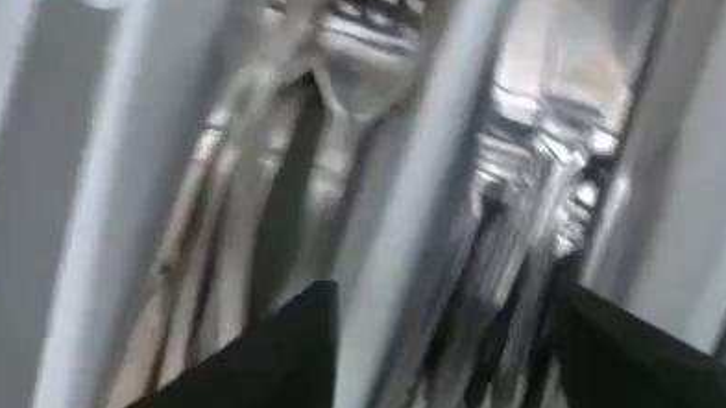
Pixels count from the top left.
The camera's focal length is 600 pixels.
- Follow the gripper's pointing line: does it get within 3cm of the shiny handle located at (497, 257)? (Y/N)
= Y
